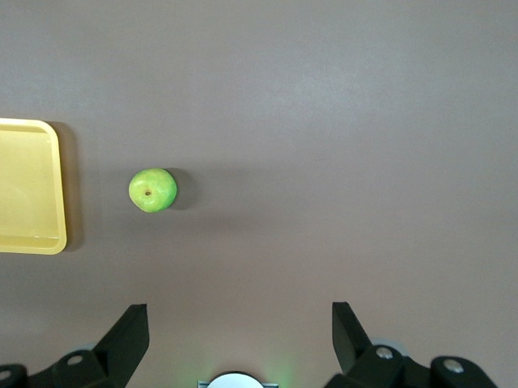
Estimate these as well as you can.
Can you tell whether the apple at (151, 189) is broader than 5.3 cm? Return JSON.
Answer: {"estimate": true}
What's the distance between the apple at (151, 189) and the tray at (31, 189) in cm? Return JSON.
Answer: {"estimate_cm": 27.7}
